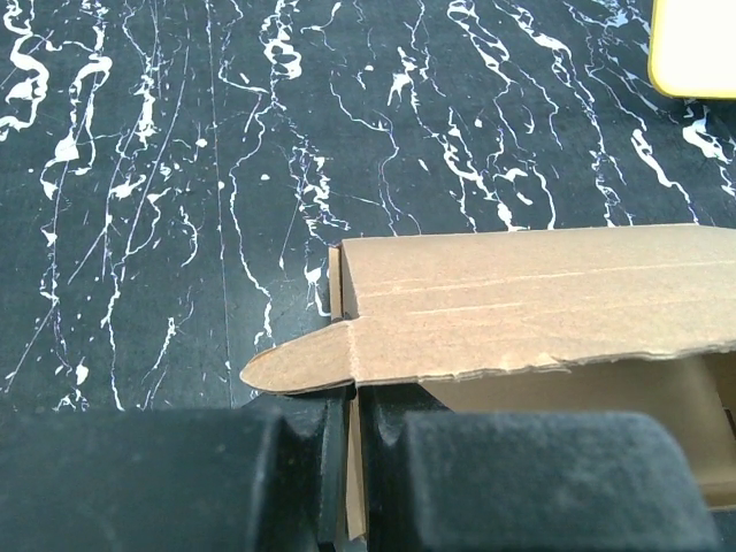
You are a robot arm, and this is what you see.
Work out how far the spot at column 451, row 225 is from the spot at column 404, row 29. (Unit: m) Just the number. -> 0.185
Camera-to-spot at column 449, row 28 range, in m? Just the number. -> 0.362
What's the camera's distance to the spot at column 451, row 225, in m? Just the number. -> 0.276
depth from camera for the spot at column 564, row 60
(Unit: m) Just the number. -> 0.359
